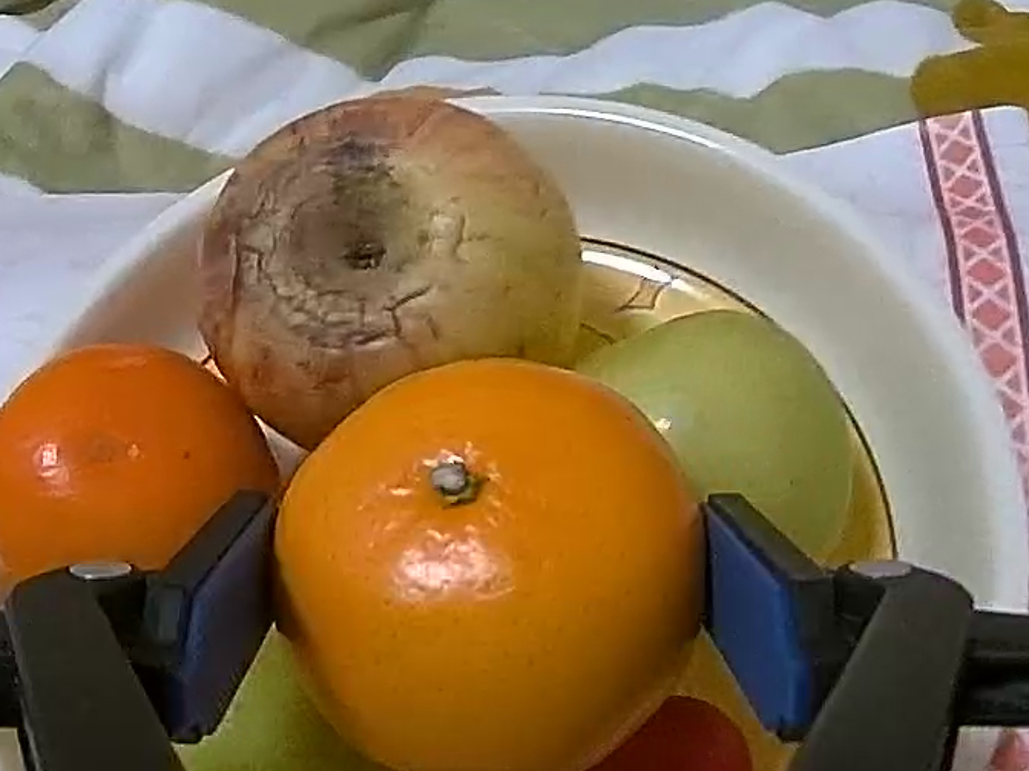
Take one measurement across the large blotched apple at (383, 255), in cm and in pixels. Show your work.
True size ≈ 7.0 cm
Edge pixels: (199, 319), (563, 194)
Size in pixels = √((563 − 199)² + (319 − 194)²) = 385 px
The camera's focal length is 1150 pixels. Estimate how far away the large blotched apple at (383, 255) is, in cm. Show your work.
Depth = focal length × true size / size in pixels = 1150 × 7.0 / 385 = 20.9 cm
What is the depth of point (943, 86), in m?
0.436
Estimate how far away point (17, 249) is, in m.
0.308
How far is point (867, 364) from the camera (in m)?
0.217
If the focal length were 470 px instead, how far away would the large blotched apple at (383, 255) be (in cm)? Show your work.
Depth = focal length × true size / size in pixels = 470 × 7.0 / 385 = 8.5 cm
